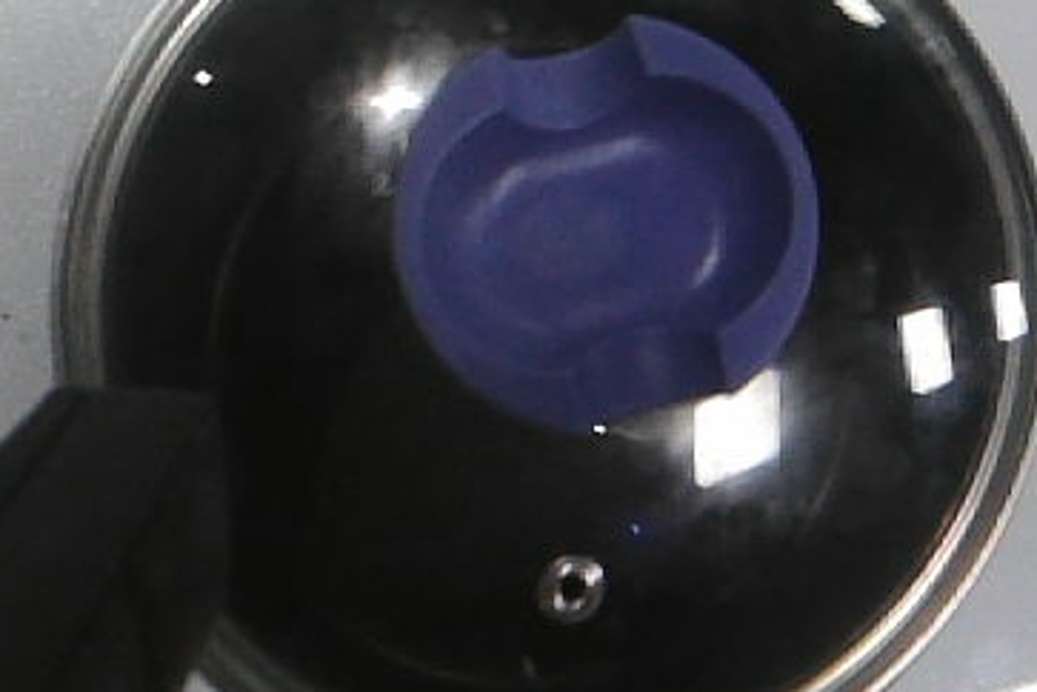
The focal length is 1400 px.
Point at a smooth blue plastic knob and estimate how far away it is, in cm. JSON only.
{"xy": [609, 198], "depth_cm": 20.3}
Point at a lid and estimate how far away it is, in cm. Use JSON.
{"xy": [552, 130], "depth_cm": 20.4}
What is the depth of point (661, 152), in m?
0.206
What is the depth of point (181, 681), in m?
0.096
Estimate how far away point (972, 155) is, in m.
0.257
